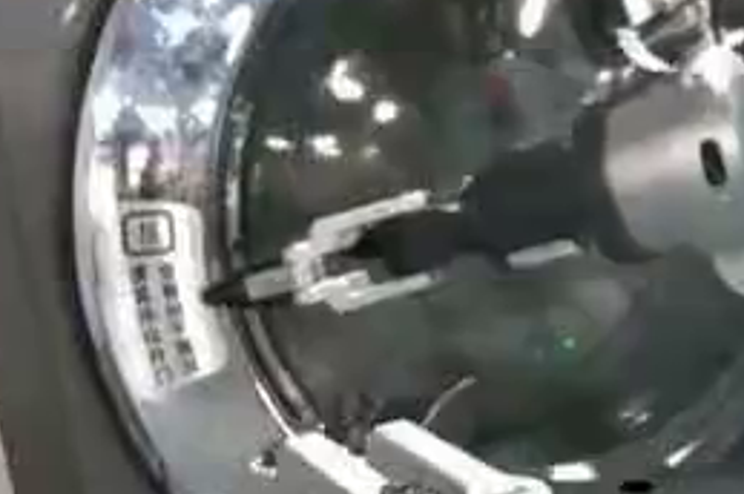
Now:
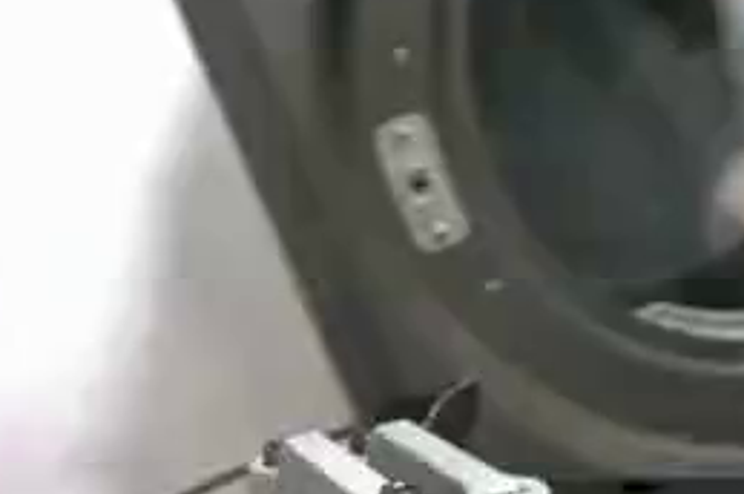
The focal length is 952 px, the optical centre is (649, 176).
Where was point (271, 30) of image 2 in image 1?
[9, 88]
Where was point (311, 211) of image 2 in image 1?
[13, 292]
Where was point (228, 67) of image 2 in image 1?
out of view
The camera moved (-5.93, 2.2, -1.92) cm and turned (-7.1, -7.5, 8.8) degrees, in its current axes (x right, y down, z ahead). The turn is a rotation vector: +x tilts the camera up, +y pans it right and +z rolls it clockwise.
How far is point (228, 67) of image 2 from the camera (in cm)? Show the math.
In image 1: out of view, so can't triangulate
Depth ≈ 55.0 cm
